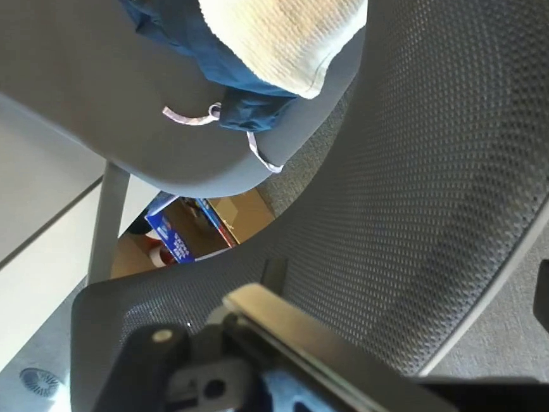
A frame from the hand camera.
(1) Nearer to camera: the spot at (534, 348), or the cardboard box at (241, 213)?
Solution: The cardboard box at (241, 213)
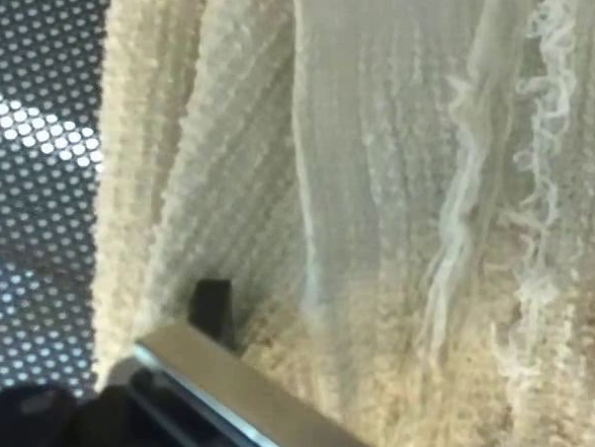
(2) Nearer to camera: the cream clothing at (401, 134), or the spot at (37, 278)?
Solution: The cream clothing at (401, 134)
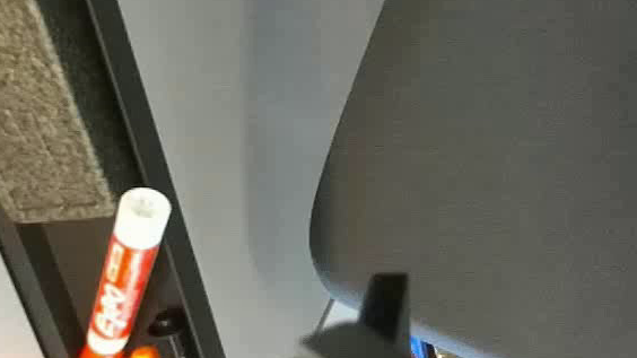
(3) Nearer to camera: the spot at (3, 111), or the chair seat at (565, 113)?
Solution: The spot at (3, 111)
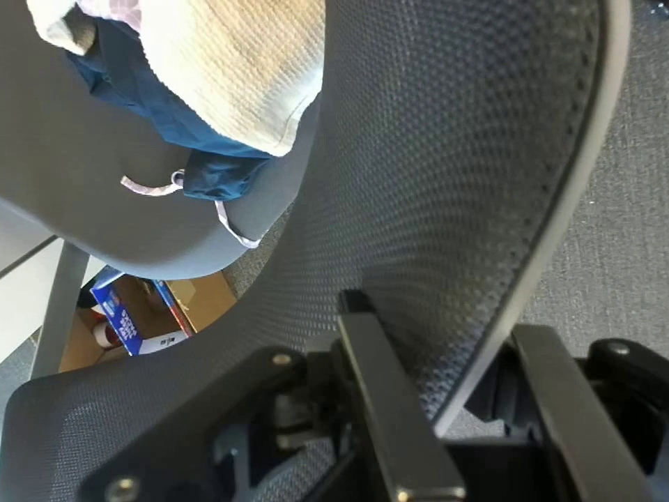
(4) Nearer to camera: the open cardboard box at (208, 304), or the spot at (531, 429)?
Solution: The spot at (531, 429)
